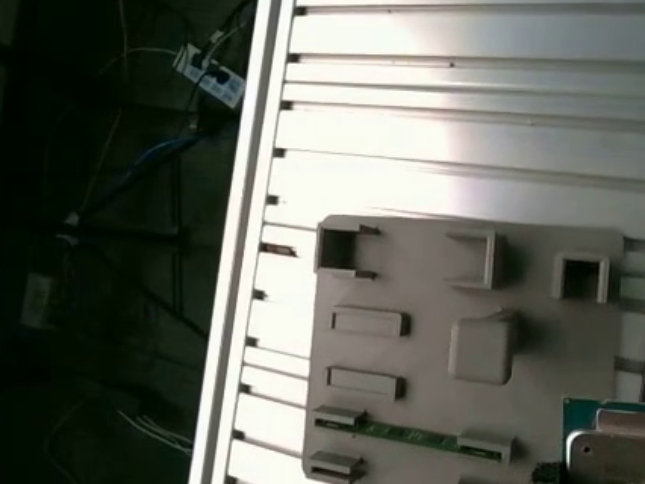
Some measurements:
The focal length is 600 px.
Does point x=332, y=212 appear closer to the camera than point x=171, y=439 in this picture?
yes
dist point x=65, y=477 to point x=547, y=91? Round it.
140 cm
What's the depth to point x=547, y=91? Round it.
34 cm
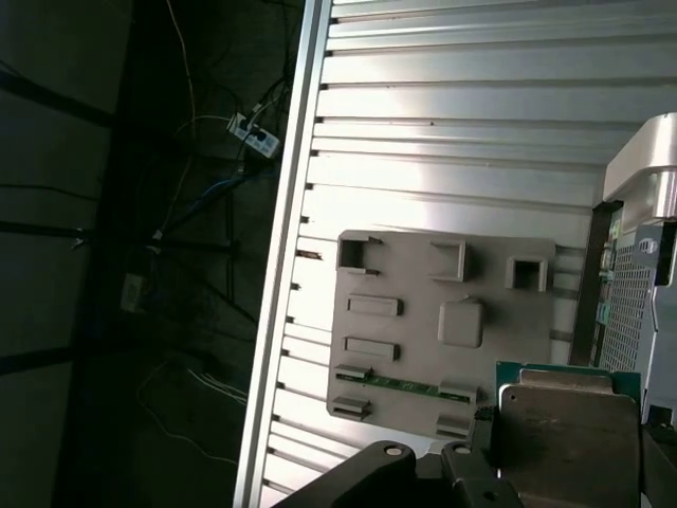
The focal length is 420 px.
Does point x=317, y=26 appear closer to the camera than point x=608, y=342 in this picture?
no
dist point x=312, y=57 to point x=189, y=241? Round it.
103 cm
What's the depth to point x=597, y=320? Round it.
29 cm
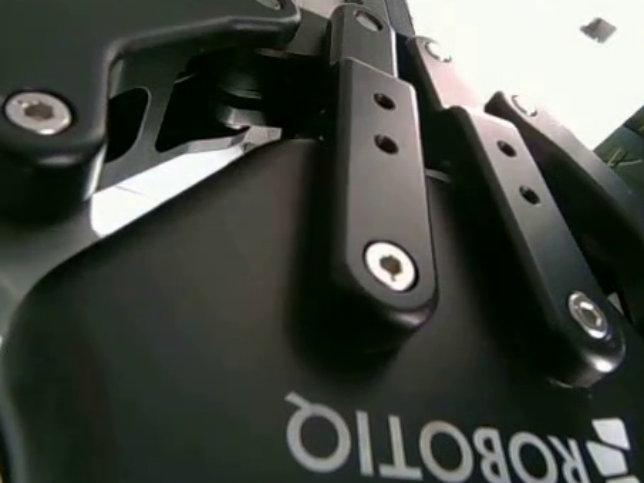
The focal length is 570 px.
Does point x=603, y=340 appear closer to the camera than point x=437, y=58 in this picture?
yes
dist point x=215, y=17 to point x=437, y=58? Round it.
5 cm
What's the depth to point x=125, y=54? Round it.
9 cm
